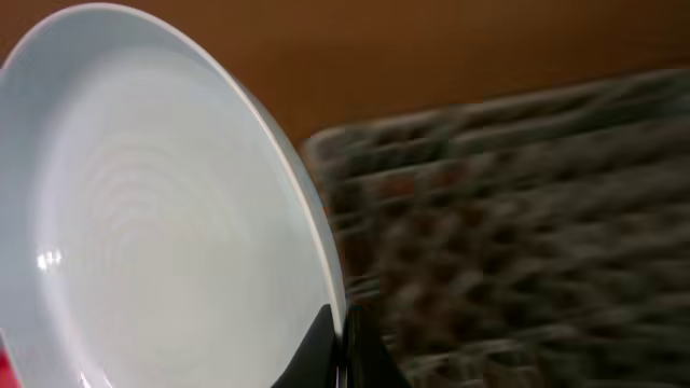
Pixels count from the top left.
is the camera less than 0.5 m away from point column 682, row 156
yes
At what distance from the camera does point column 127, row 105 appear (metres)? Digits only.
0.137
How far are point column 127, row 105 and point column 552, row 96 from each other (metres)? Digits only.
0.347
Kindly provide the distance between point column 298, row 275 and point column 682, row 156. (Unit: metres) Digits only.
0.411
